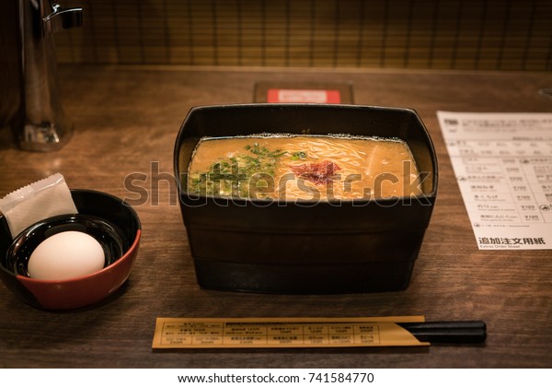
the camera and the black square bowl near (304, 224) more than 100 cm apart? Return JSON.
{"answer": false}
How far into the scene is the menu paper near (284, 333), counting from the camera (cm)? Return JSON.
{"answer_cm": 66.4}
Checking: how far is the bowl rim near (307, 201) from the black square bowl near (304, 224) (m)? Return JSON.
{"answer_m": 0.020}
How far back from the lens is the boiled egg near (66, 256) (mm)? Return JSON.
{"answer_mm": 661}
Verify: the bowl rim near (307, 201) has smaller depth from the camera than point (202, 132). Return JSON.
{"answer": true}
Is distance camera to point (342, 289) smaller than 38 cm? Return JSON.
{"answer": false}
